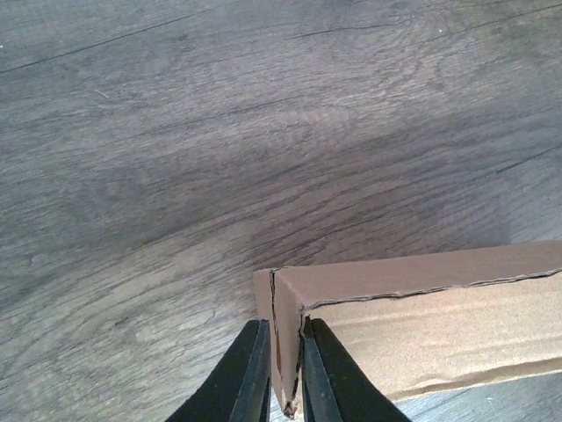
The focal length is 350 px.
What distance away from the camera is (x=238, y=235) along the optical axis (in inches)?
8.56

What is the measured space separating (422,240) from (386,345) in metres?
0.13

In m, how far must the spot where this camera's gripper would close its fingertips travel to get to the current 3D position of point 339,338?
0.03

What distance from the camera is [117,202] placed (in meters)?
0.21

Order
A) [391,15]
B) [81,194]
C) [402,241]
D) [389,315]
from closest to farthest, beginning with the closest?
[389,315], [81,194], [402,241], [391,15]

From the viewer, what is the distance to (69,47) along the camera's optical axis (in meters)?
0.22

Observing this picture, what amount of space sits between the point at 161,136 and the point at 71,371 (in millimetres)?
147

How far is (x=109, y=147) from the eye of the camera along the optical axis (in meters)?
0.22

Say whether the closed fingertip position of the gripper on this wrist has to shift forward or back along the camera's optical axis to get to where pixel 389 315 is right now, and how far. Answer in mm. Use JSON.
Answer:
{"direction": "forward", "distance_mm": 28}

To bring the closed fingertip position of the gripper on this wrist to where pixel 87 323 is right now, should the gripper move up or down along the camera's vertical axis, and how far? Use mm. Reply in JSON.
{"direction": "down", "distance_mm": 29}

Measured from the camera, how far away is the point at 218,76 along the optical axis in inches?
9.20

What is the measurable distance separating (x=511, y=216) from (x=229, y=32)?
24.0cm

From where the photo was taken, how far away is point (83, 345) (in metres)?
0.20

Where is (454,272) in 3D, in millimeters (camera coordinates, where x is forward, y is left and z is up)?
(141, -70, -24)

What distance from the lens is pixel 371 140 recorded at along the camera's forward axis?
0.24 m

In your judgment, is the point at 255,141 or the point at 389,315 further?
the point at 255,141

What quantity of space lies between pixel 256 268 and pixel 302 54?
0.504 ft

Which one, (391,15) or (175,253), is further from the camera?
(391,15)

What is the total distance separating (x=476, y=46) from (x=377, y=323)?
25.2cm

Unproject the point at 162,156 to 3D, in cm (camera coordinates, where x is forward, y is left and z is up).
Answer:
(21.9, 7.8, 3.6)

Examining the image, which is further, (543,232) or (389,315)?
(543,232)

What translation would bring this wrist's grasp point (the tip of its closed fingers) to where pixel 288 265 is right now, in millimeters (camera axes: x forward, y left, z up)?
(123, -2, 2)

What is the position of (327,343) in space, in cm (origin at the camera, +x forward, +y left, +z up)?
(7.4, -0.9, -2.8)

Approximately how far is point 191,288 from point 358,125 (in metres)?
0.16

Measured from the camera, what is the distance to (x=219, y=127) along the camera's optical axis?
8.97 inches

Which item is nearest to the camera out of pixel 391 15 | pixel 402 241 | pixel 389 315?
pixel 389 315

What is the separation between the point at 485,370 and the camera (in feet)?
0.42
